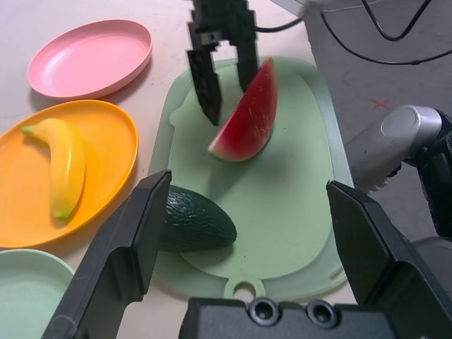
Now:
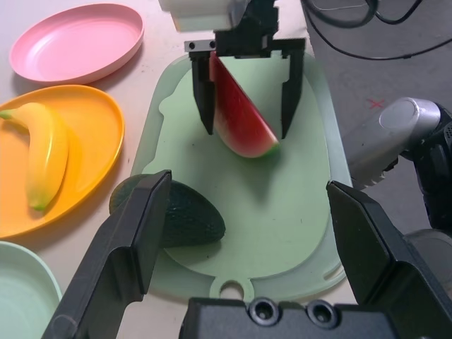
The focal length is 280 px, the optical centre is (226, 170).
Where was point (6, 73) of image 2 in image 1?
[24, 90]
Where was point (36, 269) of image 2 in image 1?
[63, 274]
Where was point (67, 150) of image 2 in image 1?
[85, 163]
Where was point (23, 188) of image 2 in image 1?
[46, 199]
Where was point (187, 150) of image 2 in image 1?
[198, 160]
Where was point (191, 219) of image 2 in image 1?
[205, 226]
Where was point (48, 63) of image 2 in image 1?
[62, 79]
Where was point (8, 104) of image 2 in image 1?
[28, 120]
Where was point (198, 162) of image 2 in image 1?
[208, 171]
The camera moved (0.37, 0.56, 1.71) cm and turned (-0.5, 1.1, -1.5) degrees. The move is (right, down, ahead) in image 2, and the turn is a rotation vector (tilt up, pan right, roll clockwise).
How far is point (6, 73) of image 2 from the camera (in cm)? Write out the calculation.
Same point in image 1: (24, 90)
Lens distortion: small
Corrected for the turn = (24, 90) rotated by (0.5, -1.1, 1.5) degrees = (17, 81)
Shift in x = 17 - 6 = 11 px
Pixels from centre = 17 - 226 = -209 px
Depth = (focal length * move right - pixels from centre * move ahead) / shift = (280 * 0.37 - (-209) * 1.71) / 11 = (103.6 - (-357.39)) / 11 = 460.99 / 11 = 41.9 cm
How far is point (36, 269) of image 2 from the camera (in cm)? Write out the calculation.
Same point in image 1: (63, 274)
Lens distortion: small
Corrected for the turn = (63, 274) rotated by (0.5, -1.1, 1.5) degrees = (54, 268)
Shift in x = 54 - 36 = 18 px
Pixels from centre = 54 - 226 = -172 px
Depth = (focal length * move right - pixels from centre * move ahead) / shift = (280 * 0.37 - (-172) * 1.71) / 18 = (103.6 - (-294.12)) / 18 = 397.72 / 18 = 22.1 cm
